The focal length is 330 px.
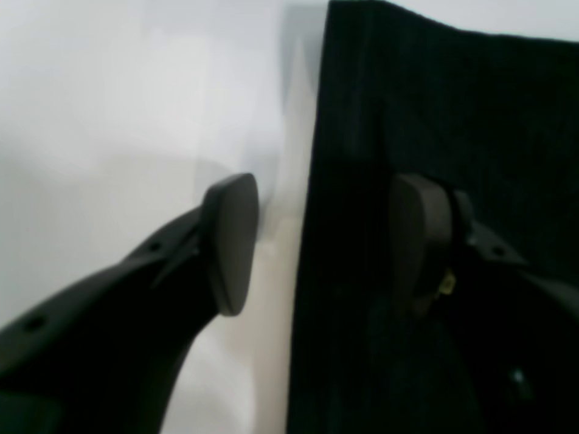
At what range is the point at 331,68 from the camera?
5.01 inches

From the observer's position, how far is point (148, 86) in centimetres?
14.1

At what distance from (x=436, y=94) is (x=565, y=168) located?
5.6cm

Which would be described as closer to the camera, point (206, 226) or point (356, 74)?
point (206, 226)

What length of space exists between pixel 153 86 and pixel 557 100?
158mm

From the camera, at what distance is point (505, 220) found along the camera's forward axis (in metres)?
0.115

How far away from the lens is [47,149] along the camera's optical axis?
0.467 ft

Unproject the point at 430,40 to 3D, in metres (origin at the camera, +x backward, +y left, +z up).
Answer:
(-0.125, -0.056, 0.070)

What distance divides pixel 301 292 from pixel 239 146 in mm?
60

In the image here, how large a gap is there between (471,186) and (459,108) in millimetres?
31

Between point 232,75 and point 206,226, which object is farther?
point 232,75

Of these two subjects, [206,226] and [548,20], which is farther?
[548,20]

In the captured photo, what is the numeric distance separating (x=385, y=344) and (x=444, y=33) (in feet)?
0.398

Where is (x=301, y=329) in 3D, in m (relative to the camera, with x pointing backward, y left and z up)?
(-0.114, -0.004, -0.039)

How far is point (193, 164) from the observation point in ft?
0.430

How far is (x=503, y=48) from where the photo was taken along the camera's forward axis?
0.118 metres

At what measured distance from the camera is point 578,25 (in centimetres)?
11.7

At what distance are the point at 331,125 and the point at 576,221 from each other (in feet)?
0.321

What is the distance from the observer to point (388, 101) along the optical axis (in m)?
0.124

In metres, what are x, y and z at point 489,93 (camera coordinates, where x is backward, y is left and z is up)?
(-0.120, -0.077, 0.048)

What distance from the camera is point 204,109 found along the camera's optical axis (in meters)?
0.135
